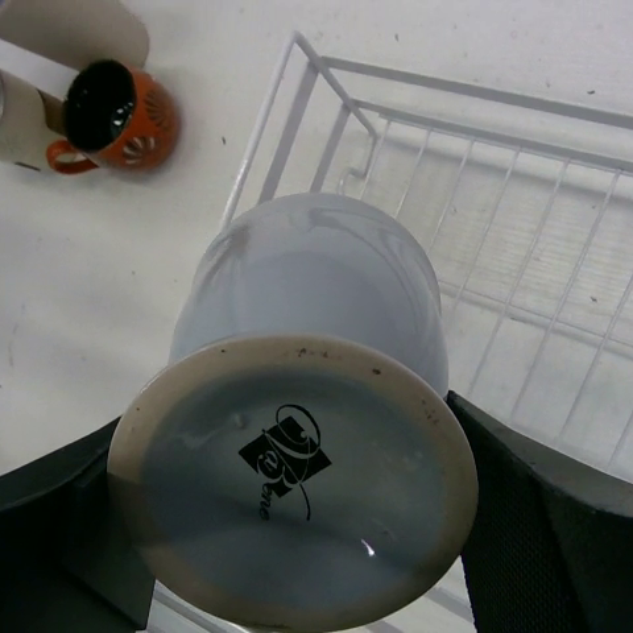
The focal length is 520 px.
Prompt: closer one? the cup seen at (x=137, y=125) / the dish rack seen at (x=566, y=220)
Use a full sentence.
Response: Of the dish rack seen at (x=566, y=220) and the cup seen at (x=137, y=125), the one nearer the lens is the dish rack.

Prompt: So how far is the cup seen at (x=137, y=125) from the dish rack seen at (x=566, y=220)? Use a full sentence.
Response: The distance of the cup seen at (x=137, y=125) from the dish rack seen at (x=566, y=220) is about 30.3 cm.

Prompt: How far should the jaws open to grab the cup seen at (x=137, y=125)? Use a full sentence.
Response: To grasp the cup seen at (x=137, y=125), the gripper must open about 8.8 cm.

